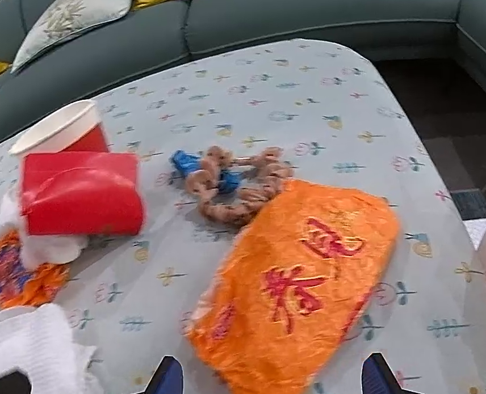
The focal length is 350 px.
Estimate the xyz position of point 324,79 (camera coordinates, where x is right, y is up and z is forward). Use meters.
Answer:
(0.081, 0.125, 0.347)

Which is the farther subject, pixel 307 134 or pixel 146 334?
pixel 307 134

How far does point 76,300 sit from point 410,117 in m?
0.98

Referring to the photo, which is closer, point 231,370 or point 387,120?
point 231,370

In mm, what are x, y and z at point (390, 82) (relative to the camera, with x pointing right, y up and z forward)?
(470, 402, 1056)

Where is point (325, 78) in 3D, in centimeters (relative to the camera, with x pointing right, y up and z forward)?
(8.2, 12.8, 34.8)

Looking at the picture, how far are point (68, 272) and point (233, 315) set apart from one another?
163 millimetres

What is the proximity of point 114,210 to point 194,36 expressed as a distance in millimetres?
670

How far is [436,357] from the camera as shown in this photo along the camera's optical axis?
15.4 centimetres

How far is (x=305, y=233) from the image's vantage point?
0.19 meters

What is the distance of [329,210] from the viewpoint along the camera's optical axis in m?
0.20

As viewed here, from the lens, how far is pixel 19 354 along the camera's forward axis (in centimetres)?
19.9

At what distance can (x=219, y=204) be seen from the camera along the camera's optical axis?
245 millimetres

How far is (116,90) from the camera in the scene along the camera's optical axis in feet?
1.52

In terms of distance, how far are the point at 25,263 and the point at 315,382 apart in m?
0.25

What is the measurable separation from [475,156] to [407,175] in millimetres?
751

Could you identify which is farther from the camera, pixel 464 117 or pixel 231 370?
pixel 464 117

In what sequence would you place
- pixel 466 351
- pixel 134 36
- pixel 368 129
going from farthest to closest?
pixel 134 36 → pixel 368 129 → pixel 466 351

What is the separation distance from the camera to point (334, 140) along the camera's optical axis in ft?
0.92

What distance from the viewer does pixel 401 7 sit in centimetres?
71.5

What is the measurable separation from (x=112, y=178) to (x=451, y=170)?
81.7 cm

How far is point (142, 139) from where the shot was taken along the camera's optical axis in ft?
1.16

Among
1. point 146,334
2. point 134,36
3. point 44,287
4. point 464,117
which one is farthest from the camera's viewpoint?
point 464,117
